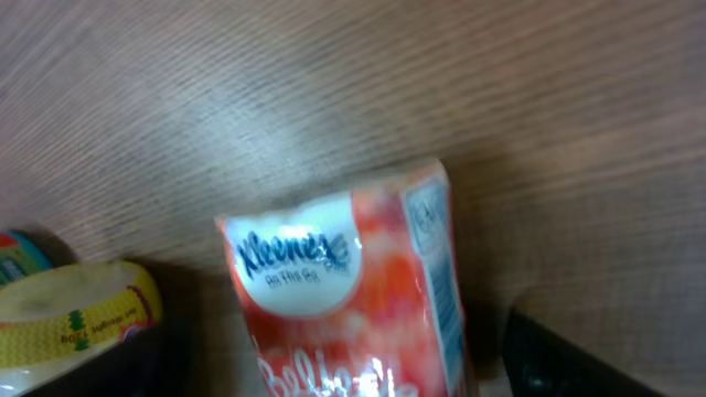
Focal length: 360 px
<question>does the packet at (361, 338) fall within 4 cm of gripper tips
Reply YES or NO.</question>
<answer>YES</answer>
